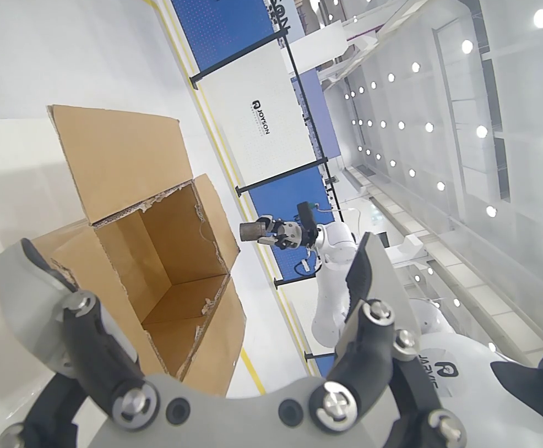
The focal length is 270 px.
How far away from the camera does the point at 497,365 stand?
17.97 inches

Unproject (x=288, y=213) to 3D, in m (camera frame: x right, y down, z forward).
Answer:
(0.207, -0.131, 3.295)

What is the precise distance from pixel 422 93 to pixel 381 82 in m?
1.536

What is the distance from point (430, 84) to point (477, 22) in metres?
1.507

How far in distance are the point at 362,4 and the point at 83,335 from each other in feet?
27.546

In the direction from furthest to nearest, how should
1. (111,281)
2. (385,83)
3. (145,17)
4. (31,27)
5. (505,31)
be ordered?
(385,83) → (505,31) → (145,17) → (31,27) → (111,281)

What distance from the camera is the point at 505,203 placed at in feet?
17.448

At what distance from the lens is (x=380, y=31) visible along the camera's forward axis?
6019mm

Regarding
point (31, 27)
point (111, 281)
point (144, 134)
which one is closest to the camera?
point (111, 281)

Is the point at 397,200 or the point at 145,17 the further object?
the point at 397,200

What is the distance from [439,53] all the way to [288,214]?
5046 millimetres

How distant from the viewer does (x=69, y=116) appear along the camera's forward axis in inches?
8.83

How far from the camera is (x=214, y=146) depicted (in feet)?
9.636

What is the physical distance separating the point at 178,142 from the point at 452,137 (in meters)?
7.025

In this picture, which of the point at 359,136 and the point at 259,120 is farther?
the point at 359,136

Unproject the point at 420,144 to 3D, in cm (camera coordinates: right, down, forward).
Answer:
(369.4, -198.0, 696.2)

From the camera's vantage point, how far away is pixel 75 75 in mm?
1232

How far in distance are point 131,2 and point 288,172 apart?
6.975ft

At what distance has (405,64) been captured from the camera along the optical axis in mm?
6386

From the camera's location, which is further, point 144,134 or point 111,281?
point 144,134

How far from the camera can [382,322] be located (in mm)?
83

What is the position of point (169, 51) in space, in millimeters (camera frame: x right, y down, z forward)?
(-999, -1723, 2478)

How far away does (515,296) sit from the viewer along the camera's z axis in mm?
5468
